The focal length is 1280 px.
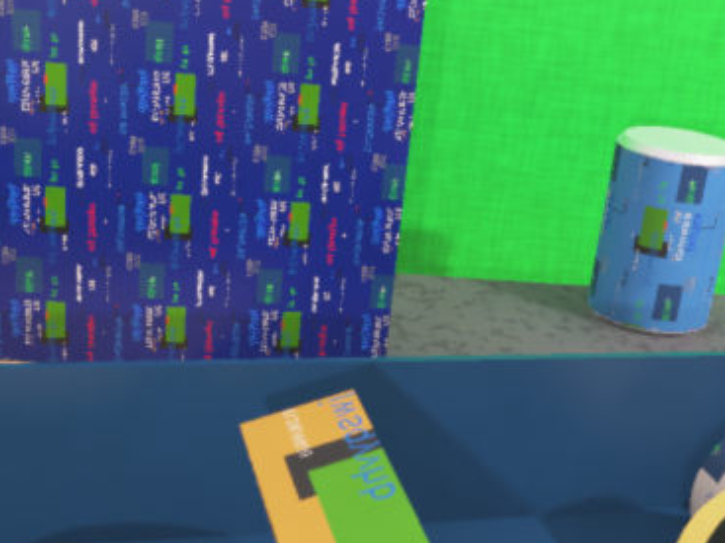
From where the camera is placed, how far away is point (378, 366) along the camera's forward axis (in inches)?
18.95

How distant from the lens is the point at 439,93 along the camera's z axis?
0.89m

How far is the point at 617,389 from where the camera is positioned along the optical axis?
20.25 inches

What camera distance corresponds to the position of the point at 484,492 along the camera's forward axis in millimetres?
515

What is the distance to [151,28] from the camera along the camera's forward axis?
1.914 ft

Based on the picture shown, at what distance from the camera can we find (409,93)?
0.61 meters

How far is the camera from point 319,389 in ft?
1.57

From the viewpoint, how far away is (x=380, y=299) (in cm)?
64.2

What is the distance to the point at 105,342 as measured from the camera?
630 millimetres
